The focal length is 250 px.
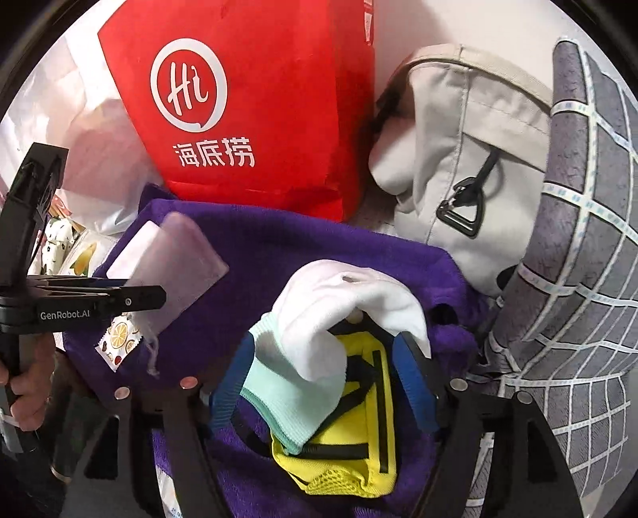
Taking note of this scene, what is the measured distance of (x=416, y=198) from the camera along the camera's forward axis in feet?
0.558

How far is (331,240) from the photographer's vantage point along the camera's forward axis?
19.4 centimetres

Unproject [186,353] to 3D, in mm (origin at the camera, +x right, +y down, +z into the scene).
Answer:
(-113, 68, 170)

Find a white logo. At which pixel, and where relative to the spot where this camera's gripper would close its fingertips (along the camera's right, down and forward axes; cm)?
(221, 85), offset (-7.0, -16.0, -1.1)

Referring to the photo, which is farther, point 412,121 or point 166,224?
point 166,224

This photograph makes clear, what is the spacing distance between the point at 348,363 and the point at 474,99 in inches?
6.89

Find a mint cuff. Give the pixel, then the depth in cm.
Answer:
(292,392), 11.8 cm

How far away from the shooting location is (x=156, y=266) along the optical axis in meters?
0.185

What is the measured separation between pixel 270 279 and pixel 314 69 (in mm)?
161

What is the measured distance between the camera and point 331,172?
165mm

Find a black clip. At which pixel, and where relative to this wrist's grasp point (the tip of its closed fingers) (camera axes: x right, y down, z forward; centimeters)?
[470, 195], offset (9.5, -8.7, 0.6)

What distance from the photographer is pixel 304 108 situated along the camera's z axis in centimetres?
12.7

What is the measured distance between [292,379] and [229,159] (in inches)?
6.69

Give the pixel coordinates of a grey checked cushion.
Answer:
(578, 279)

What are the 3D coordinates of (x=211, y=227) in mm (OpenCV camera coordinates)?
(-111, -43, 223)

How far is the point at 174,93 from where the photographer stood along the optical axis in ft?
0.415

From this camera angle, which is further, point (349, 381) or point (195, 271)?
point (195, 271)

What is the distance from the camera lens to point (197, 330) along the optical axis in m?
0.181

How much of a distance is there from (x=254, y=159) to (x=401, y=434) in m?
0.211

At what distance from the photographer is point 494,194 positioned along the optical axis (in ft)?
0.411

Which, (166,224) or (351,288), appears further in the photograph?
(166,224)
